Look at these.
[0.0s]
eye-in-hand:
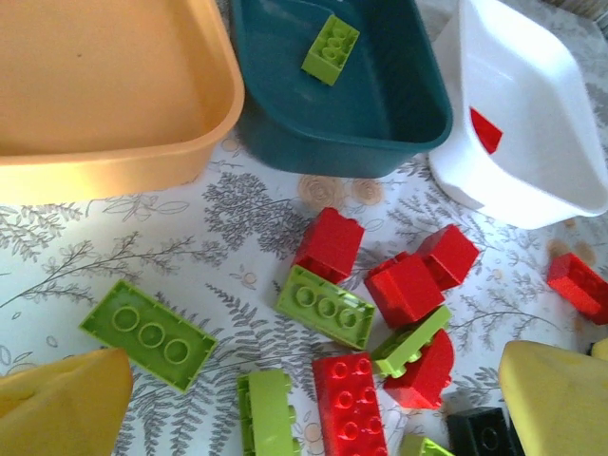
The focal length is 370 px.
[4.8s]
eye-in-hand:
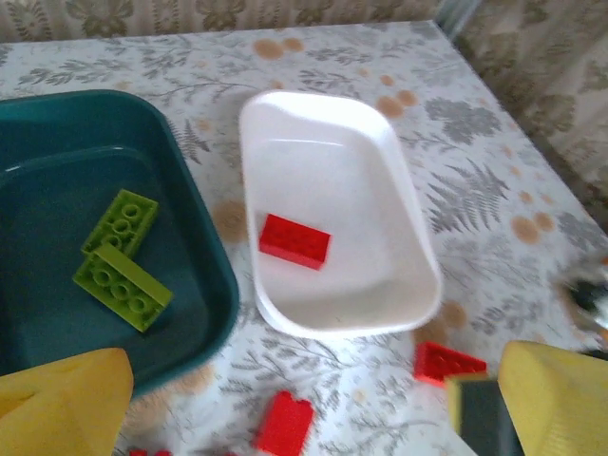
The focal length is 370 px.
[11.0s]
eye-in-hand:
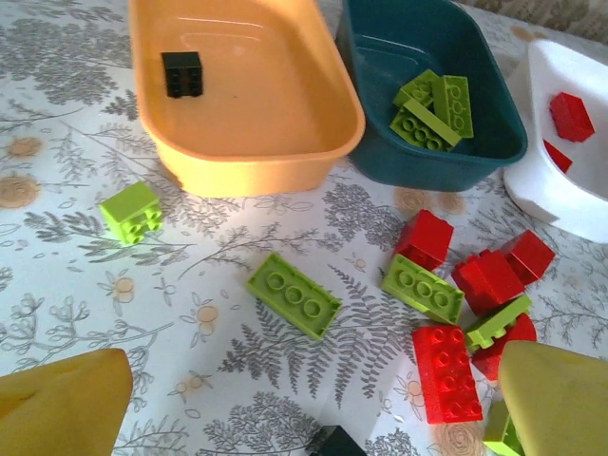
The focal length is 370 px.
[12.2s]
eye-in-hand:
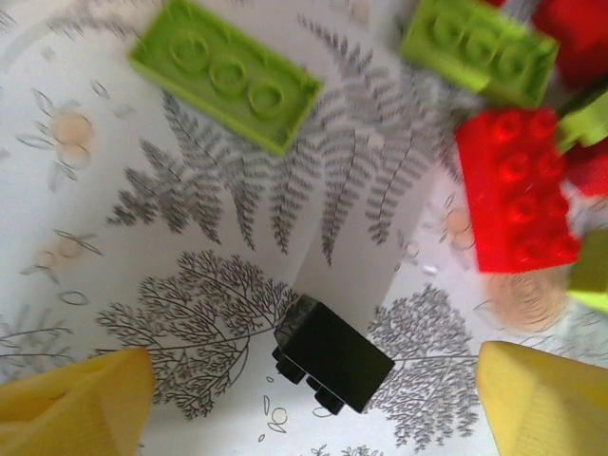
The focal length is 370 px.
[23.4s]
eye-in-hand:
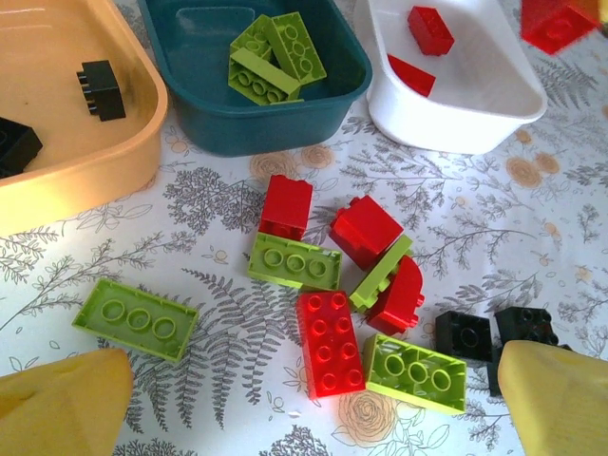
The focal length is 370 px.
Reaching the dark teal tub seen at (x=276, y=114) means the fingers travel 2.4cm to the left, 3.1cm up and 19.4cm forward.
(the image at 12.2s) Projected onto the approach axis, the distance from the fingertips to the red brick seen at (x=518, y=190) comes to 6.3cm.
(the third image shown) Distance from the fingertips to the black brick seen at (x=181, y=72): 29.3cm.
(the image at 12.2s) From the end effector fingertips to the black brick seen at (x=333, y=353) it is 2.1cm.
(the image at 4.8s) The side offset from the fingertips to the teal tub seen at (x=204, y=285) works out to 8.9cm to the left.
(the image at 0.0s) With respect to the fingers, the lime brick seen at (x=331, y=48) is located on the right.
